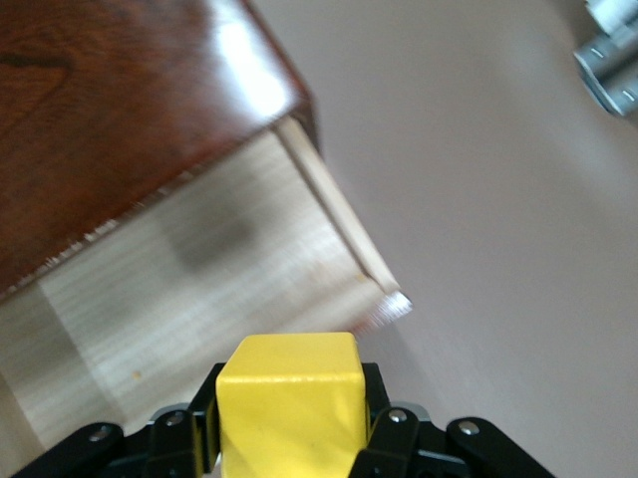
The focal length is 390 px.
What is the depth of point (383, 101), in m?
0.442
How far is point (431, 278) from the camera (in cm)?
42.8
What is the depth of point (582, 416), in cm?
41.0
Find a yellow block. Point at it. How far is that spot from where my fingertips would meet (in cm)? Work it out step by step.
Where the fingertips would meet: at (296, 380), depth ≈ 16.4 cm
Yellow block: at (291, 390), depth ≈ 12.5 cm
Ahead = object depth - fingertip depth = 12.5 - 16.4 = -3.9 cm
Right of the fingertips ≈ 0.1 cm
Down from the fingertips ≈ -1.1 cm
Distance = sqrt(ahead^2 + right^2 + down^2) = sqrt((-3.9)^2 + 0.1^2 + (-1.1)^2) = 4.1 cm
